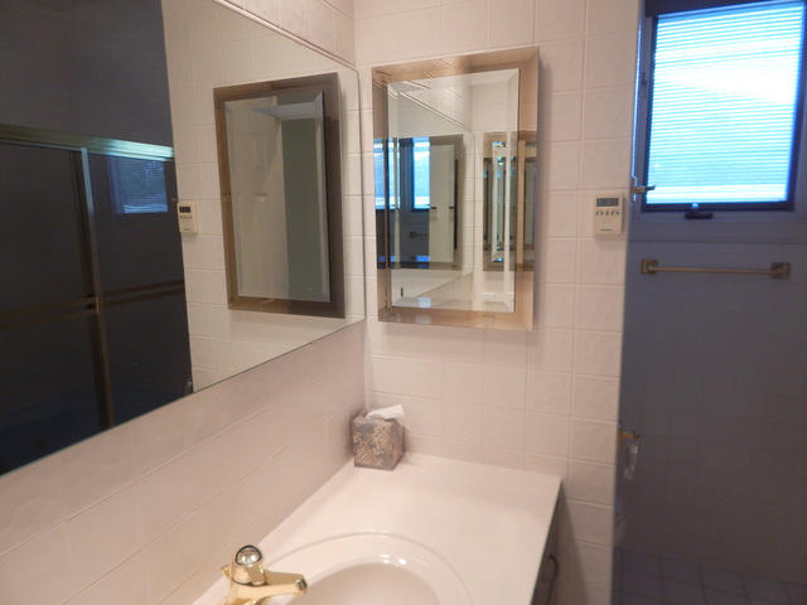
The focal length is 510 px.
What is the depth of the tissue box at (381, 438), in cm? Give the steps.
Edges: (377, 416), (377, 469)
Actual span ≈ 14.5 cm
Span in pixels = 469 - 416 = 53 px
Depth = focal length × actual span / span in pixels = 510 × 14.5 / 53 = 139.5 cm
